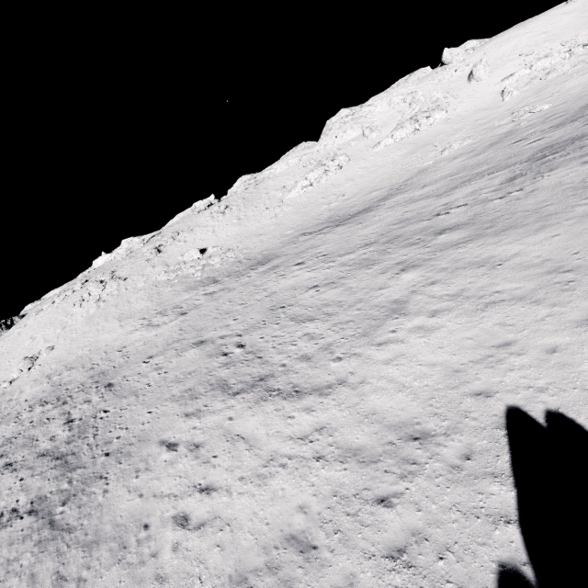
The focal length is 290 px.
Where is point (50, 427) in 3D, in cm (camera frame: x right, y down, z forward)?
(-1458, 802, 1764)

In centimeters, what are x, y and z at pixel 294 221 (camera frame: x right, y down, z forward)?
(6, -981, 4000)

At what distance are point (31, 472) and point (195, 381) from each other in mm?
8512

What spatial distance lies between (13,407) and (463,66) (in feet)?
251

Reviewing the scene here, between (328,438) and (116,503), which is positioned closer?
(328,438)

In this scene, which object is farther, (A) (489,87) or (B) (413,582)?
(A) (489,87)

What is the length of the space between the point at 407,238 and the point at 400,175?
22396mm

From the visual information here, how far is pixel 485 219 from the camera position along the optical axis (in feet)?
53.8

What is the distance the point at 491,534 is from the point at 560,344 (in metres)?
5.70

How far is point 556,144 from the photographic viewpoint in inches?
830

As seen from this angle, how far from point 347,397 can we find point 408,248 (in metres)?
11.0

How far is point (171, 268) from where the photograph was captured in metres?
38.9

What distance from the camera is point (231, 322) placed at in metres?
20.2

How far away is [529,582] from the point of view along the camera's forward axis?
17.3 feet

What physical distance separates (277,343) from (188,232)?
3731 cm

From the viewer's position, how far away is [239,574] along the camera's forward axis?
7.36 metres

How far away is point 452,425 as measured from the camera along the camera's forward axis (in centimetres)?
824

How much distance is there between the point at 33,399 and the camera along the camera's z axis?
23.9 metres

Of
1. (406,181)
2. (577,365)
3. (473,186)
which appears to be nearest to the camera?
(577,365)

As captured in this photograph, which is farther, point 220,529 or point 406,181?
point 406,181

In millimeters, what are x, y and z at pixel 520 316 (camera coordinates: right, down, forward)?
(7793, 775, 10117)

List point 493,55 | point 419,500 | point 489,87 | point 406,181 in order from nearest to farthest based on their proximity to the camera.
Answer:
point 419,500, point 406,181, point 489,87, point 493,55

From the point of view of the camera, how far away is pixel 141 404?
15688 millimetres
